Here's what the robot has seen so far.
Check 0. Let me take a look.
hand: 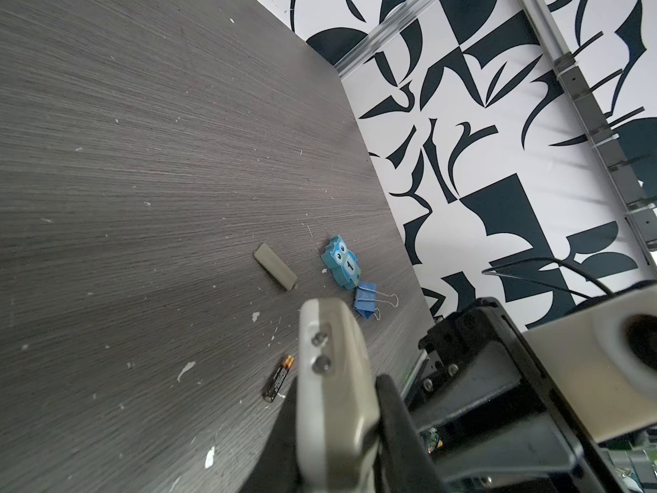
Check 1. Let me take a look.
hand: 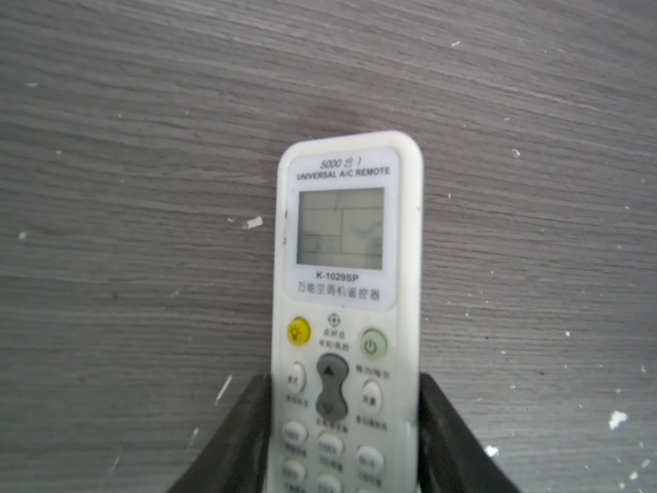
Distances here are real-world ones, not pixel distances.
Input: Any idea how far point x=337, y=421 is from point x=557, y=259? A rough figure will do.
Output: 122 millimetres
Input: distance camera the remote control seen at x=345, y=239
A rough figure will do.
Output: 84 millimetres
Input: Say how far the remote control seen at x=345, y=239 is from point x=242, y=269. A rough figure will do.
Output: 44 millimetres
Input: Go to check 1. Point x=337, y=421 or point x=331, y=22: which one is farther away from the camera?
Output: point x=331, y=22
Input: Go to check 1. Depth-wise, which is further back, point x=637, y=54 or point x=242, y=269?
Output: point x=637, y=54
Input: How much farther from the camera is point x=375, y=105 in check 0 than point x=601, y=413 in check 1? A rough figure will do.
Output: 644 millimetres
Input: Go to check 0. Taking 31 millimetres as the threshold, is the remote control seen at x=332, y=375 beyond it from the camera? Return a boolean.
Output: true
